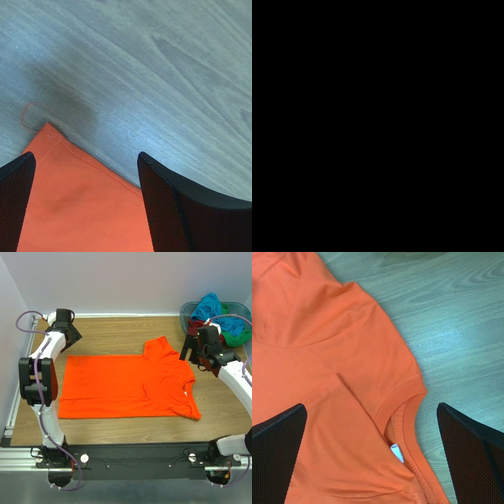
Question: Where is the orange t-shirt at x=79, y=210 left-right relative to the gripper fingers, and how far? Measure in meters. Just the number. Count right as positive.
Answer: -0.009

